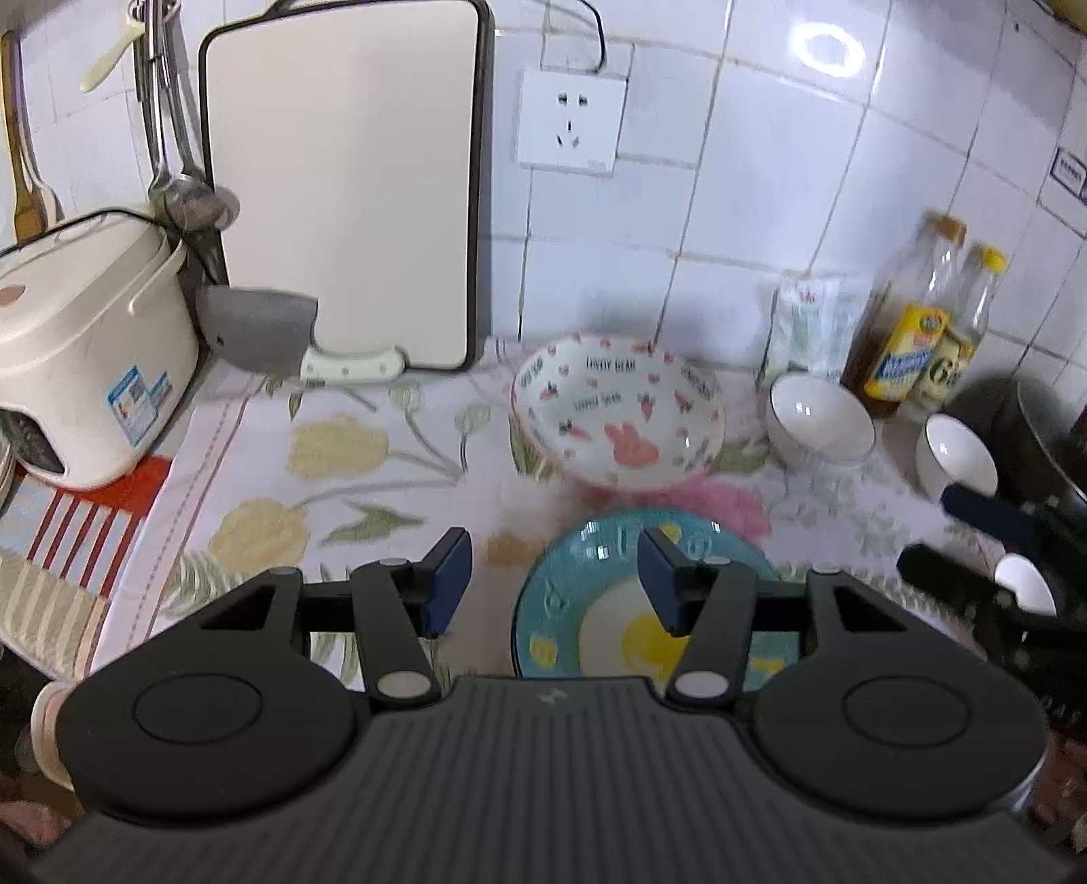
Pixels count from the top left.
Teleop here, how wide is the pink plate at x=617, y=411 so I can set the jaws (mm)?
Answer:
198
How much distance lies between the floral cloth at x=340, y=477 and the pink plate at x=617, y=411, point to point (mm)?
Answer:
268
What is the direct line distance between the blue plate at x=598, y=577 and the bottles at x=914, y=328 (mm)?
Answer:
435
